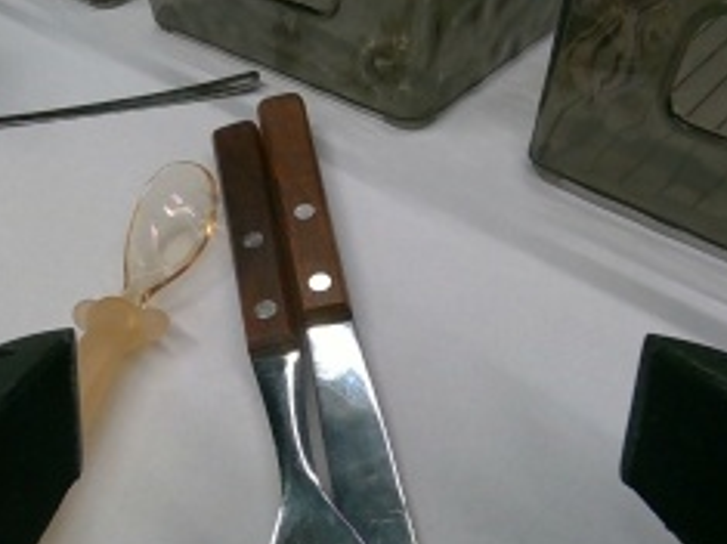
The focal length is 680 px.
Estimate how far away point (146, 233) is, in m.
0.205
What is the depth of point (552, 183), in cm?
20.5
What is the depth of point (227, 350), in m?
0.173
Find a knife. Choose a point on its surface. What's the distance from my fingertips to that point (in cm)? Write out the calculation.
Where the fingertips would meet: at (337, 351), depth ≈ 11.2 cm
Knife: at (363, 486), depth ≈ 14.4 cm
Ahead = object depth - fingertip depth = 14.4 - 11.2 = 3.2 cm
Right of the fingertips ≈ 0.8 cm
Down from the fingertips ≈ 3.1 cm
Straight-line distance = sqrt(ahead^2 + right^2 + down^2) = sqrt(3.2^2 + 0.8^2 + 3.1^2) = 4.5 cm
